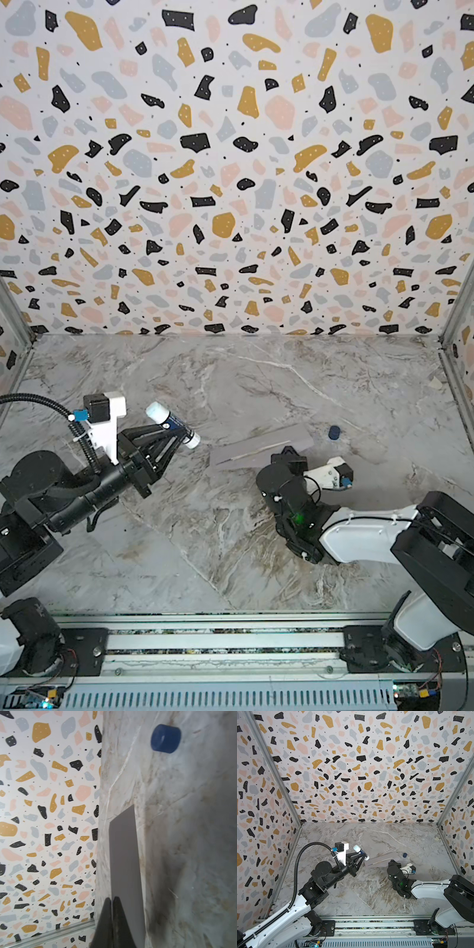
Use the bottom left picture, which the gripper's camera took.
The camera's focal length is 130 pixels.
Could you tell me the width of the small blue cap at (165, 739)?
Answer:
3.3 centimetres
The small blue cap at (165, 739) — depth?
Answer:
14.9 centimetres
